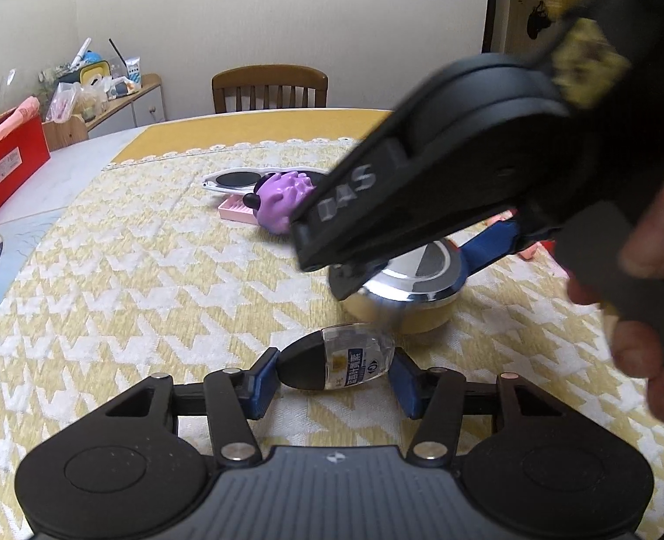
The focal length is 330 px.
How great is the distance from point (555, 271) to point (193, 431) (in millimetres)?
293

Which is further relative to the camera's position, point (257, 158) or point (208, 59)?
point (208, 59)

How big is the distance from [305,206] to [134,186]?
1.112 ft

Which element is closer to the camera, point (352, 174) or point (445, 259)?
point (352, 174)

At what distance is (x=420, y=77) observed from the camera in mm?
1136

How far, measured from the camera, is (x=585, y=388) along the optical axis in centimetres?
15.3

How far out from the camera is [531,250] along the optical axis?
243 millimetres

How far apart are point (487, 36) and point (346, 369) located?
11.157 feet

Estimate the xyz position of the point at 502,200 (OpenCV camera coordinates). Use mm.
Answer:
(49, -20, 84)

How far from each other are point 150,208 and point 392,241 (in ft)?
0.932

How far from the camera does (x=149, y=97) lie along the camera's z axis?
2.892 feet

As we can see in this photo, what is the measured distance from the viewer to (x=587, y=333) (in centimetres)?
18.6

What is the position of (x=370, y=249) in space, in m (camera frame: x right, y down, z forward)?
(0.012, -0.007, 0.103)

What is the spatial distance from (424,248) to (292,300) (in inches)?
3.49

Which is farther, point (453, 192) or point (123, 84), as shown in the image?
point (123, 84)

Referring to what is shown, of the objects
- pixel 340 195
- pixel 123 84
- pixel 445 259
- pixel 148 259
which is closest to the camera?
pixel 340 195

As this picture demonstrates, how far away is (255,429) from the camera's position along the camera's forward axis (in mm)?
143

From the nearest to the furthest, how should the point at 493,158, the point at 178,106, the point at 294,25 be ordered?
1. the point at 493,158
2. the point at 294,25
3. the point at 178,106

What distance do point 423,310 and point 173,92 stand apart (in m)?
1.293

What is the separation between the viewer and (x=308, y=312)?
200 millimetres

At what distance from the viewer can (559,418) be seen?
2.33 inches

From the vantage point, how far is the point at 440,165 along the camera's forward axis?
2.48 inches

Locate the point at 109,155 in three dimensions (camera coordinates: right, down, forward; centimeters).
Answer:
(-37.0, -19.2, 42.8)
